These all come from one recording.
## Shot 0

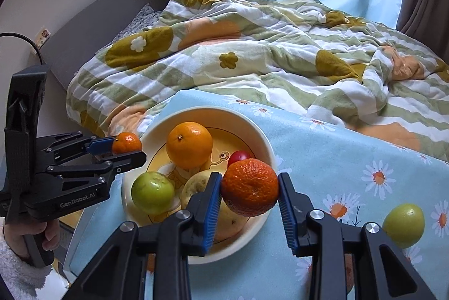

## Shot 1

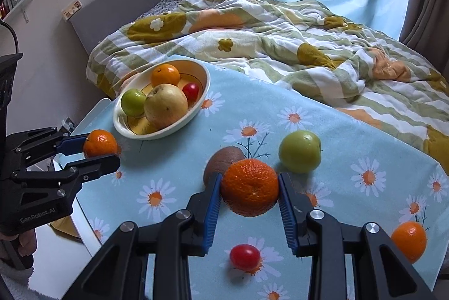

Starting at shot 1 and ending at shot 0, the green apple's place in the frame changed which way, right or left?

Left

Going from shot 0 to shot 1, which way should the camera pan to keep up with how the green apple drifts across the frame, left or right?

Right

